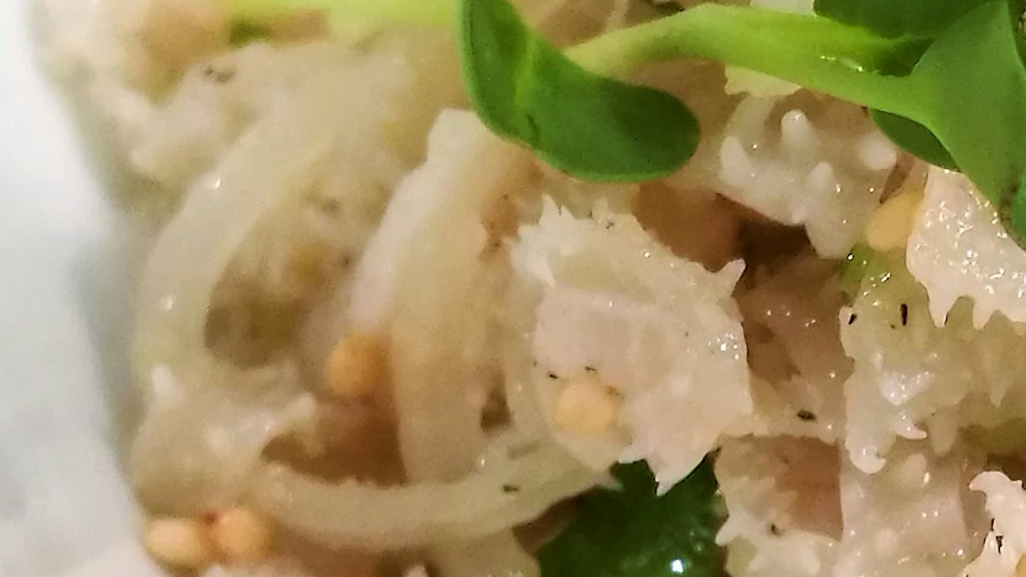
the thin sliced onion located at 250,202 distance from lens (m) ... 0.140
